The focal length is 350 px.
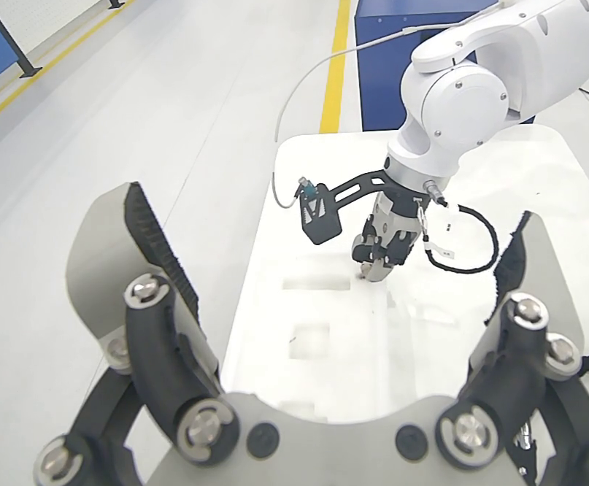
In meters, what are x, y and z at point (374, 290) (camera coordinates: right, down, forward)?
(0.119, 0.070, 0.521)

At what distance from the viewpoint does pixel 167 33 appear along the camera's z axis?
2.841 metres

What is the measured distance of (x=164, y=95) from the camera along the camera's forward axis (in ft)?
7.198

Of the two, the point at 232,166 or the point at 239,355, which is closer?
the point at 239,355

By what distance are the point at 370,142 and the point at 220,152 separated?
3.895ft

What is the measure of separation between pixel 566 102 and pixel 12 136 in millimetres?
3222

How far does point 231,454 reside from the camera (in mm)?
65

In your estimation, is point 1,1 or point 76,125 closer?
point 76,125

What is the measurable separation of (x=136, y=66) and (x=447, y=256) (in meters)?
2.790

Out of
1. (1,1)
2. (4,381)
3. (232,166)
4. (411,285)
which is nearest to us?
(411,285)

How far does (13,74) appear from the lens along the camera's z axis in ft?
9.199

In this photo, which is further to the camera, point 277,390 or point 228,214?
point 228,214

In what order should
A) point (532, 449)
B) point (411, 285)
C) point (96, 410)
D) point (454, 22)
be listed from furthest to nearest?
point (454, 22) > point (411, 285) > point (532, 449) > point (96, 410)

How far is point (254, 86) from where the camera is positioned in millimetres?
2073

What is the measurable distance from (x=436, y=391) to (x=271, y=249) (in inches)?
11.90

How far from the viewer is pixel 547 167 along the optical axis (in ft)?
1.914

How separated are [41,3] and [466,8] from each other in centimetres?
368.2

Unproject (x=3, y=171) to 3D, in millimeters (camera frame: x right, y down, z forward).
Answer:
(-1612, -391, 2017)

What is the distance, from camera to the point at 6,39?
102.54 inches

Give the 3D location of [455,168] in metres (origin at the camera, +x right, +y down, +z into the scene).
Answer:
(0.159, -0.073, 0.323)

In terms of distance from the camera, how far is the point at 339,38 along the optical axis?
7.429ft

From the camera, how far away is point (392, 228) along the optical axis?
0.380 m
